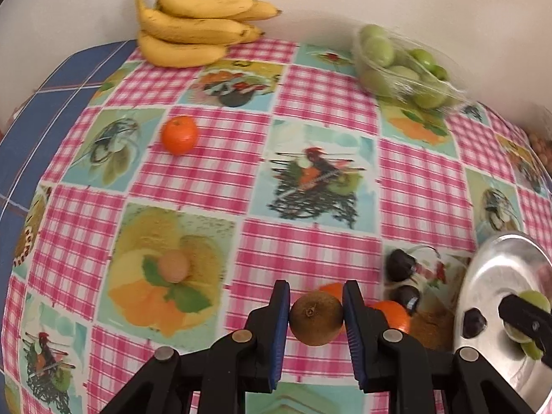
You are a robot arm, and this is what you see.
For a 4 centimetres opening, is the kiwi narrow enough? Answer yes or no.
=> yes
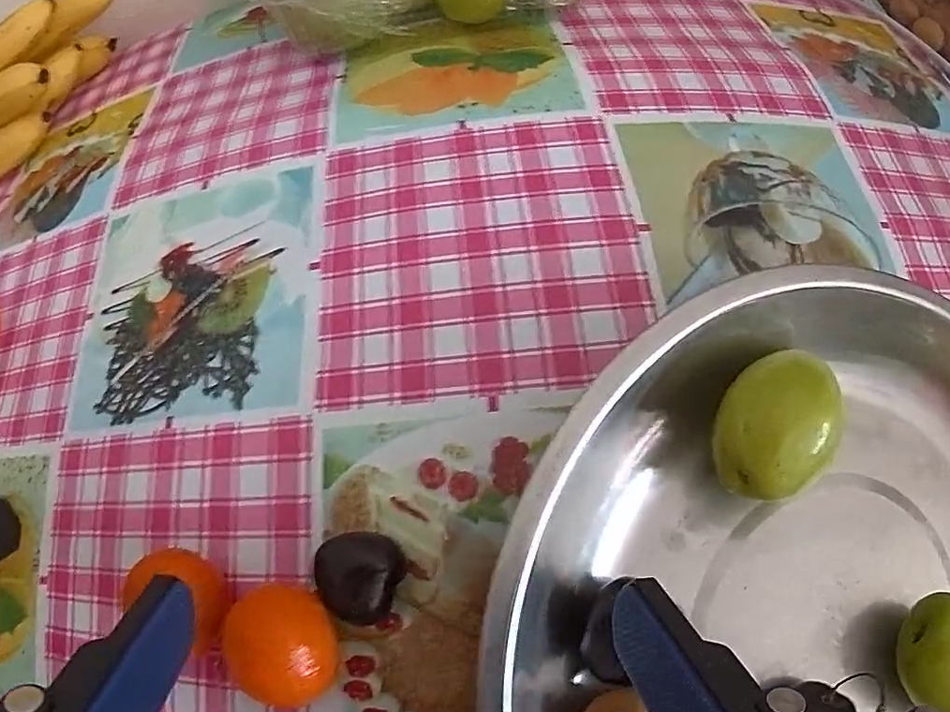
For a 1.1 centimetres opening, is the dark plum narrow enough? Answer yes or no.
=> no
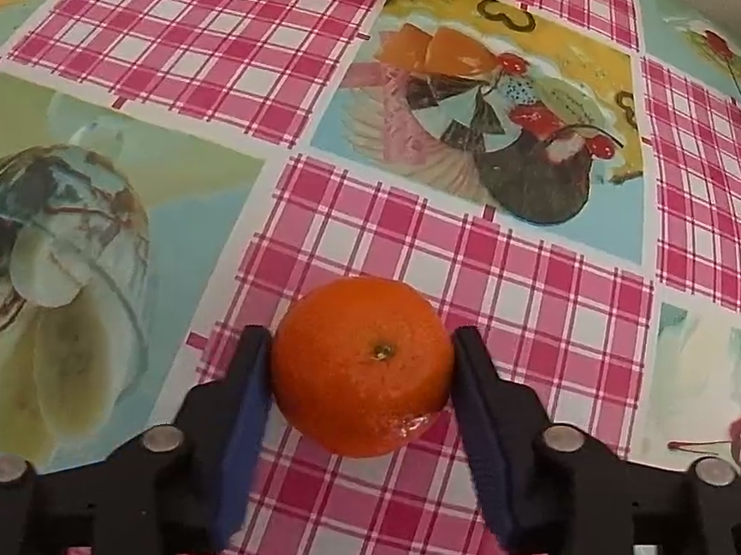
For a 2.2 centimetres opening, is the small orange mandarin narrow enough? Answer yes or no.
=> no
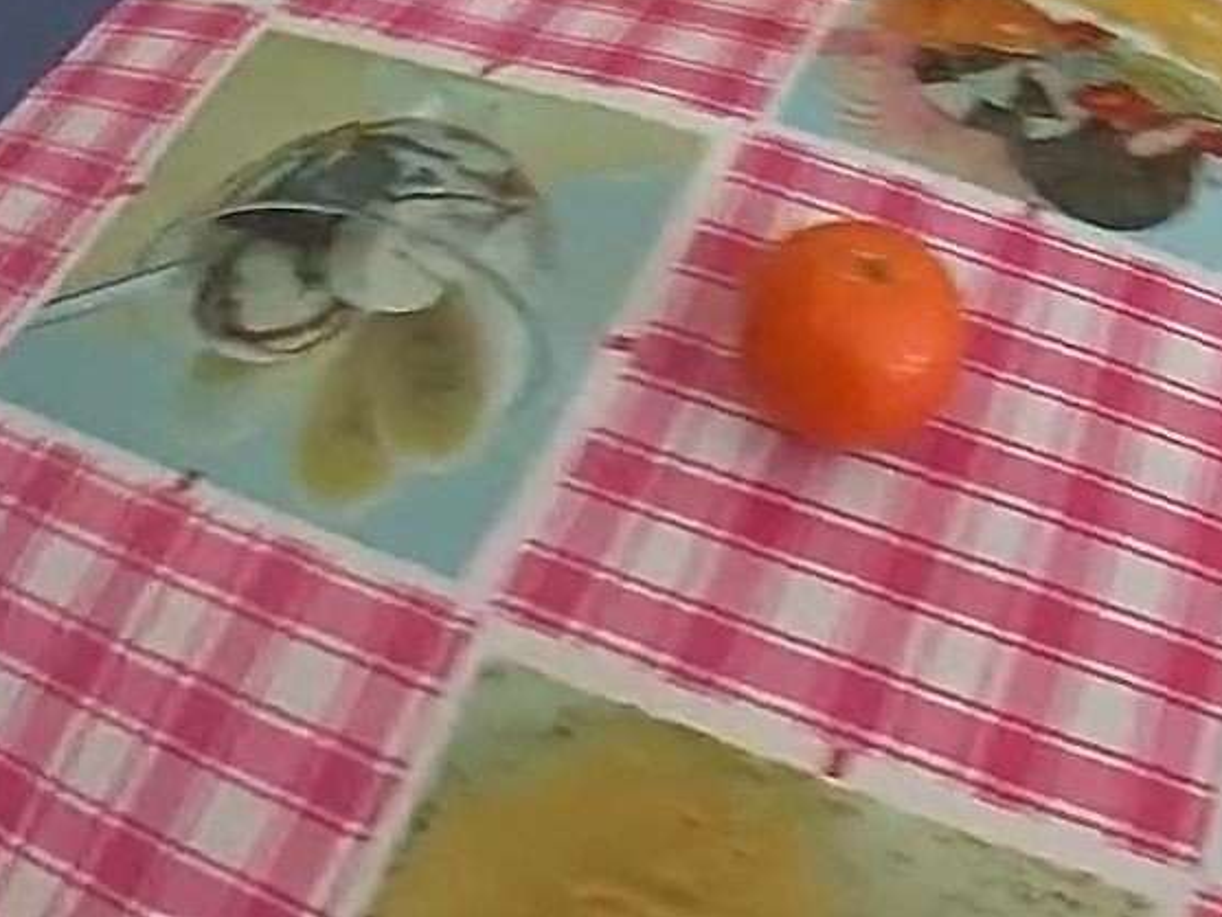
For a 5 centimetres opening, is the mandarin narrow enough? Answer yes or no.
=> yes
